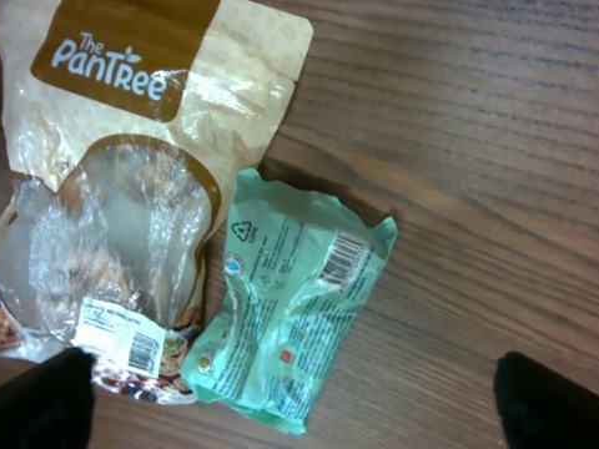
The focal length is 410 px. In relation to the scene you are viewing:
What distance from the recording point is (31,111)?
0.186m

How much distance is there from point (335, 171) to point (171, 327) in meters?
0.118

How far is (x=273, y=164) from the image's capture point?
201 mm

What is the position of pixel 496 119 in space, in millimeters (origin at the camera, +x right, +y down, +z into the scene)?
(84, -45, 171)

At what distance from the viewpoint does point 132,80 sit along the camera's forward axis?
0.176 meters

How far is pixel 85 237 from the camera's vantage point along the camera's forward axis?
206 millimetres

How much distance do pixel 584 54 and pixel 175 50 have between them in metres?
0.168

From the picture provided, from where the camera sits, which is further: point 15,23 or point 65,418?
point 15,23

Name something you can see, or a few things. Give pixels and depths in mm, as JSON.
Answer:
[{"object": "white barcode label", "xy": [144, 349], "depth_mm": 222}, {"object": "packet", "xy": [290, 306], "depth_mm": 194}]

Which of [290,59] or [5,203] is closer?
[290,59]

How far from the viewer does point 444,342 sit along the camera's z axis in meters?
0.204

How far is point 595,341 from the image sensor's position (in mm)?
186

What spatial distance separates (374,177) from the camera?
0.626ft

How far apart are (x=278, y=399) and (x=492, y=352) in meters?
0.110

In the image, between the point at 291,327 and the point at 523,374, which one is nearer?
the point at 523,374

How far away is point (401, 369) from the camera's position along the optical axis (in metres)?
0.214

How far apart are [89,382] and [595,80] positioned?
20.4 cm

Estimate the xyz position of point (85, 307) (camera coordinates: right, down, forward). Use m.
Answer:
(-0.116, 0.045, 0.219)
